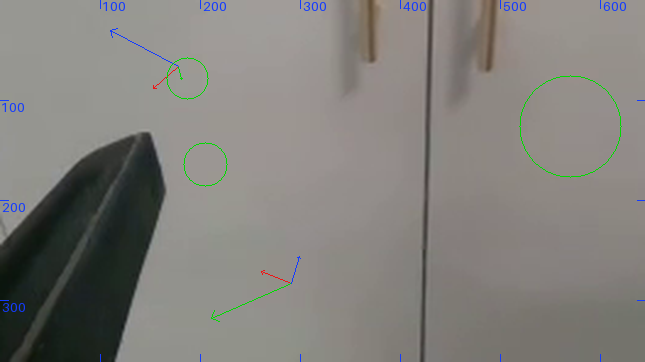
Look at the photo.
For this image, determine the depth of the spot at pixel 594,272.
65.4 centimeters.
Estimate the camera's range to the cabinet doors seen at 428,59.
54.9 centimeters.
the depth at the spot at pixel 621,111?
55.0 centimeters.
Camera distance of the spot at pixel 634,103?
54.4 centimeters.
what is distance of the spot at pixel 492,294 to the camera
68.9 centimeters.
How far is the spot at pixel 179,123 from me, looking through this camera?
61.9 centimeters.
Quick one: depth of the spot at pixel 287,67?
57.1 centimeters.
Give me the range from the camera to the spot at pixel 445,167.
60.7 centimeters.
